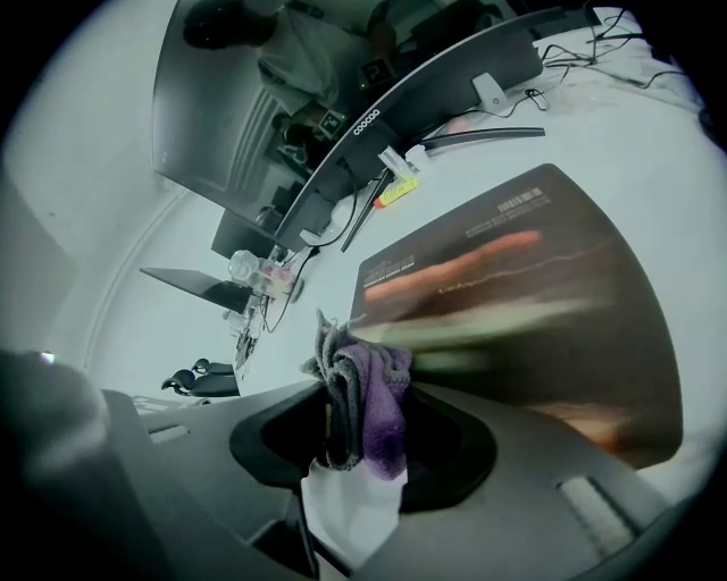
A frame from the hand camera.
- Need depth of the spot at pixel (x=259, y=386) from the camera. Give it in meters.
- 0.403 m
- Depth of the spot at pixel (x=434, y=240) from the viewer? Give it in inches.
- 5.9 in
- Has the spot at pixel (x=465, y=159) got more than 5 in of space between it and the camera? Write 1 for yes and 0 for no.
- 1
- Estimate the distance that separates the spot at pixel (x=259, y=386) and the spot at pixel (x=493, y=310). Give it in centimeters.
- 54.5 cm
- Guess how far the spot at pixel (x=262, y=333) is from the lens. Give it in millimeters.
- 621 mm
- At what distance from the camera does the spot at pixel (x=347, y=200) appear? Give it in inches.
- 13.1 in
